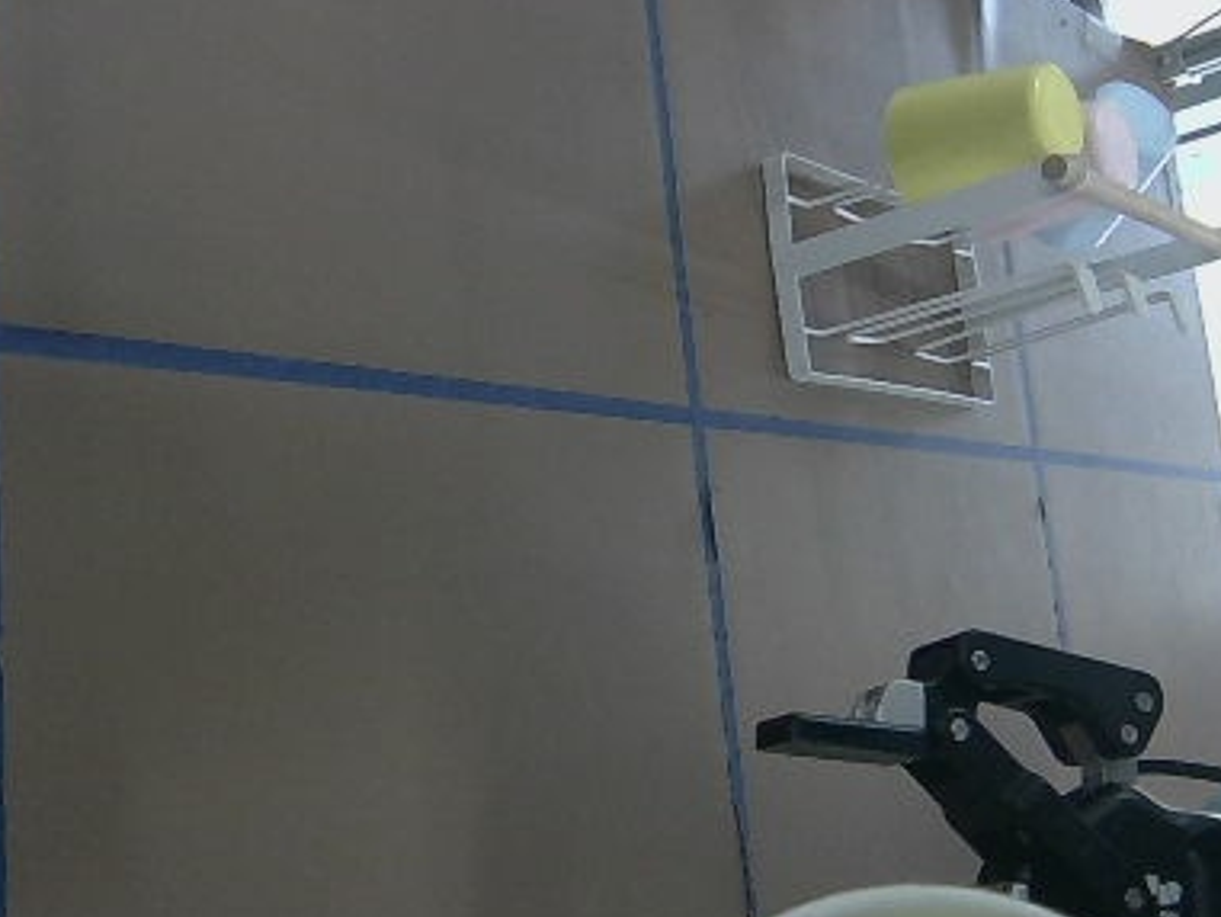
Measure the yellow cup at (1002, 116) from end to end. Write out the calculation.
True size: about 9.9 cm
Endpoints: (887, 152), (1076, 93)
Size in pixels = sqrt((1076 - 887)^2 + (152 - 93)^2) = 198 px
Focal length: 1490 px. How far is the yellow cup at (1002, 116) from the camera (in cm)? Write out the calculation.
Distance = focal length * true size / size in pixels = 1490 * 9.9 / 198 = 74.5 cm
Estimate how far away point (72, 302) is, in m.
0.519
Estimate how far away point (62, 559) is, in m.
0.498
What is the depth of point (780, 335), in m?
0.845
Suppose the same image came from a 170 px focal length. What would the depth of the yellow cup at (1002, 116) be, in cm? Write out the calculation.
Distance = focal length * true size / size in pixels = 170 * 9.9 / 198 = 8.5 cm
